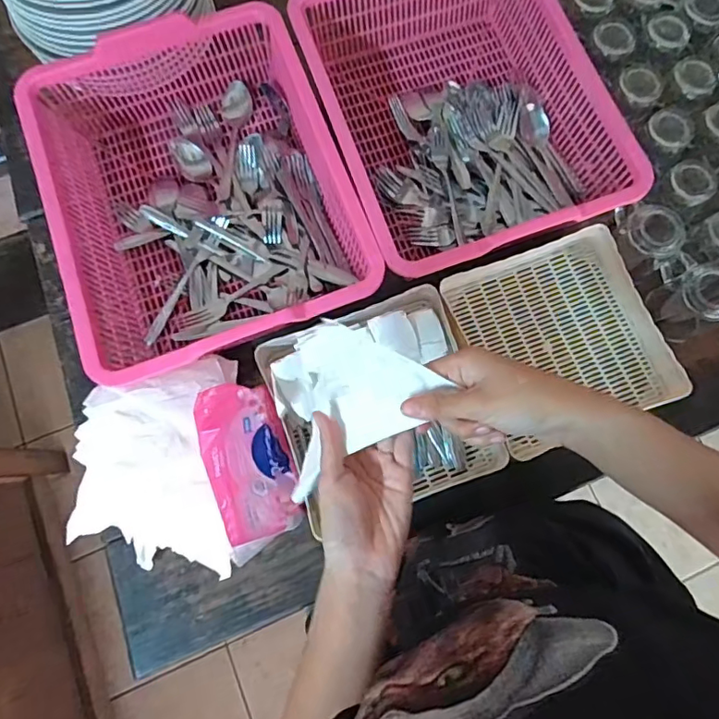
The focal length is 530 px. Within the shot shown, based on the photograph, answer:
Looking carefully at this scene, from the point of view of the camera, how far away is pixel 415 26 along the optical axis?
2.129ft

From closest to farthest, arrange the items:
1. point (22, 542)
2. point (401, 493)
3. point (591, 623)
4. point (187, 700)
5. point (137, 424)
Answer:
1. point (591, 623)
2. point (401, 493)
3. point (137, 424)
4. point (22, 542)
5. point (187, 700)

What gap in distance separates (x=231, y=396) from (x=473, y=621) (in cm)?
31.9

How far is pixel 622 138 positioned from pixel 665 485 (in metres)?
0.408

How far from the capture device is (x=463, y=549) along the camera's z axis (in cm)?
44.2

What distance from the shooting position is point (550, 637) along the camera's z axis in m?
0.276

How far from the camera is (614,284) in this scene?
613mm

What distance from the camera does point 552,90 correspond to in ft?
2.095

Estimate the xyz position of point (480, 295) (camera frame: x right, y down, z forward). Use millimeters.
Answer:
(147, -79, 636)

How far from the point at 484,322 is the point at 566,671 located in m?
0.426

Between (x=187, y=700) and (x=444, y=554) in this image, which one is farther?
(x=187, y=700)

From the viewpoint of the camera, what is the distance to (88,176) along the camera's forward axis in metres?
0.658

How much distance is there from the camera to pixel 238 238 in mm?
649

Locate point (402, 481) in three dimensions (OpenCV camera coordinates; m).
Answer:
(0.031, 0.084, 0.379)

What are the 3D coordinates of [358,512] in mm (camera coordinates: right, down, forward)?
(0, 101, 365)

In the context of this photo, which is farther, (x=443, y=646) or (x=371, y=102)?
(x=371, y=102)

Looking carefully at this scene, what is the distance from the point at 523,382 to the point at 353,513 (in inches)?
5.56

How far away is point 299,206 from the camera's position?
25.44 inches

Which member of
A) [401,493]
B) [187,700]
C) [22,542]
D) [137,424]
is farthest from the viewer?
[187,700]

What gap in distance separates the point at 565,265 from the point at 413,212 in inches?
7.77

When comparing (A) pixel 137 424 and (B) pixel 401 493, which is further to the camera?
(A) pixel 137 424

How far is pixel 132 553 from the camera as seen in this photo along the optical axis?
59.3 cm

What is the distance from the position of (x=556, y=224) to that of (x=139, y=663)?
628 mm
